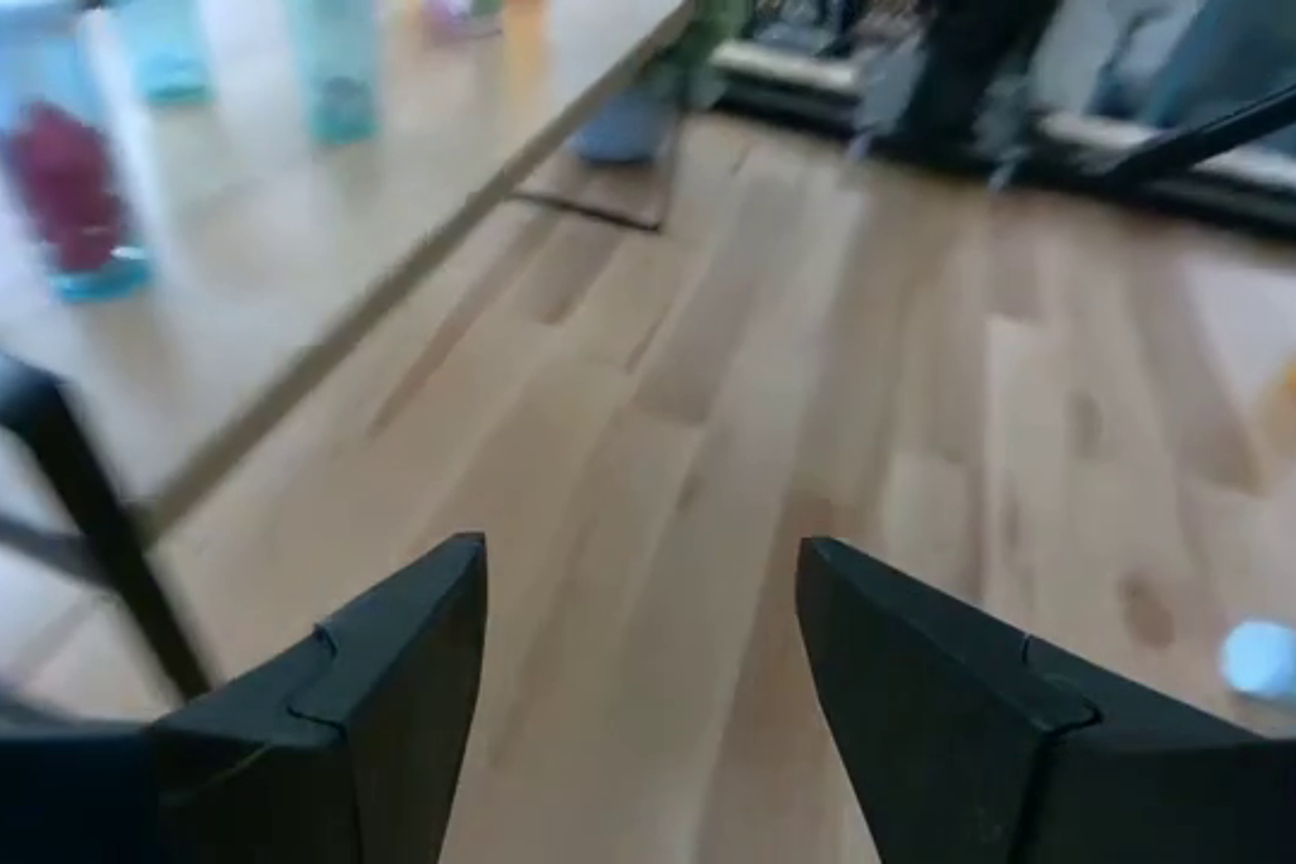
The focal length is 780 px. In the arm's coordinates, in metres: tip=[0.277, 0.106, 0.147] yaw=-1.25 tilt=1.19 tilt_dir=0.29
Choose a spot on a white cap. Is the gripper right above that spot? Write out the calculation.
White cap: pixel (1261, 651)
Spot straight below the gripper: below the picture
Error right in the picture ≈ 0.252 m
Error up in the picture ≈ 0.089 m
Picture right, in the arm's axes = (cos(yaw), sin(yaw)) = (cos(-1.25), sin(-1.25)) = (0.315, -0.949)
Picture up, in the arm's axes = (-sin(yaw), cos(yaw)) = (0.949, 0.315)
Move = error right × picture right + error up × picture up = 0.252 × (0.315, -0.949) + 0.089 × (0.949, 0.315) = (0.164, -0.211) m
New position = tip + move = (0.277, 0.106) + (0.164, -0.211) = (0.441, -0.105) m
Distance to move = √(0.164² + (-0.211)²) = 0.267 m
Lined up (within 0.02 m)? 0.267 ≥ 0.02, so no
